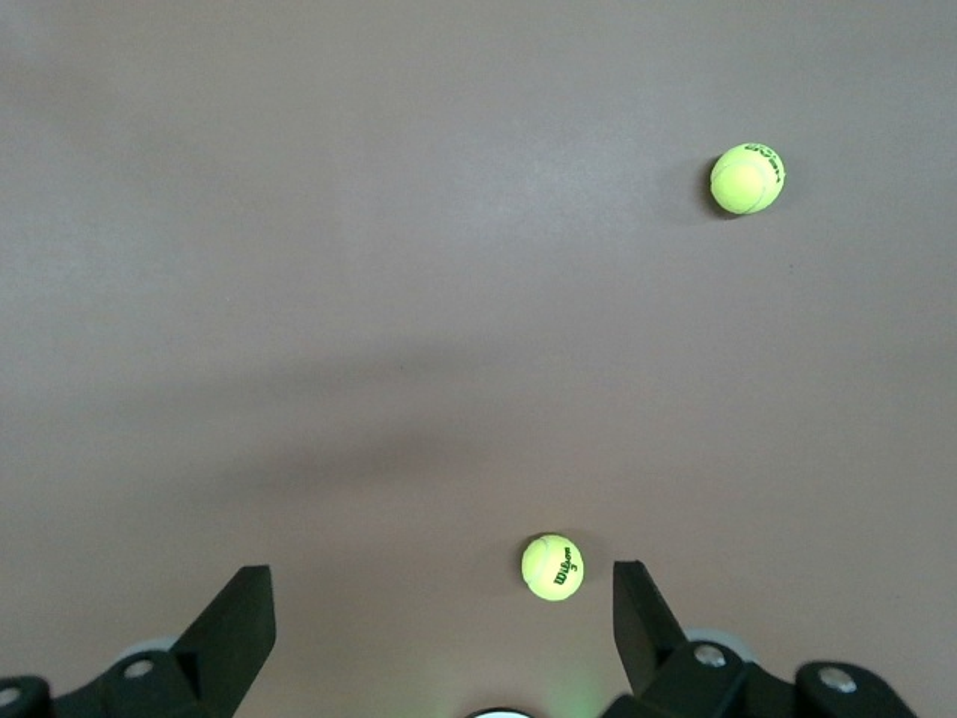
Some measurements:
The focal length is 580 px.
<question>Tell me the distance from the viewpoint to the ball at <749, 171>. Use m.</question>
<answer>0.547 m</answer>
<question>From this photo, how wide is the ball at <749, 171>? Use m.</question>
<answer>0.066 m</answer>
